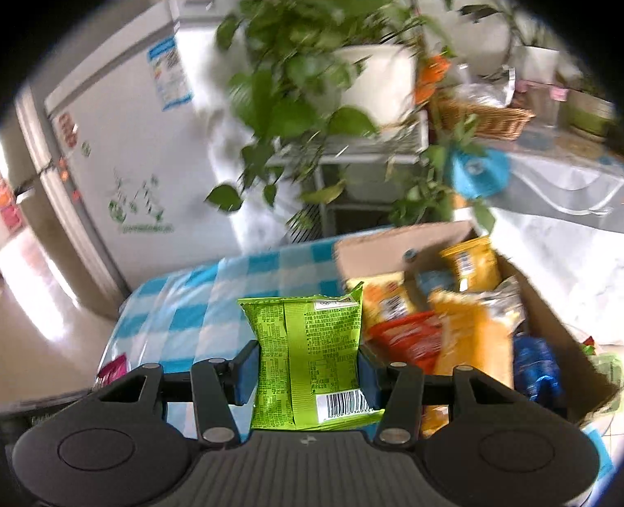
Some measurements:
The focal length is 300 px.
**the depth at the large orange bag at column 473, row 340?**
approx. 7.4 inches

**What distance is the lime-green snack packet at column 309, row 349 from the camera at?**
approx. 5.2 inches

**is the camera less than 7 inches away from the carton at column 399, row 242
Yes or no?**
no

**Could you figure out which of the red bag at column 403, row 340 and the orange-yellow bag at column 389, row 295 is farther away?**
the orange-yellow bag

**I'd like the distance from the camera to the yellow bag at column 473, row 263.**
approx. 12.4 inches

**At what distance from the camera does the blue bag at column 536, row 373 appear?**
approx. 7.0 inches

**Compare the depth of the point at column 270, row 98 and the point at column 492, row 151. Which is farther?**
the point at column 492, row 151

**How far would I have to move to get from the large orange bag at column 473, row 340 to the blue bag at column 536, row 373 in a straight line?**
approx. 2.7 inches

